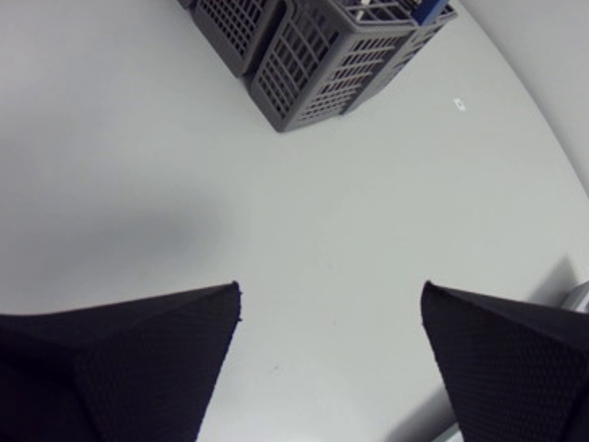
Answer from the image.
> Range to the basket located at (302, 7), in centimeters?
Its depth is about 20.3 cm.
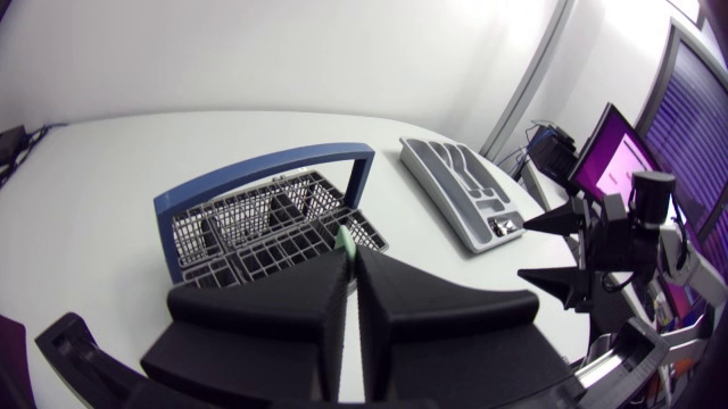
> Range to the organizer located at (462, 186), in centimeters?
Its depth is about 59.3 cm.
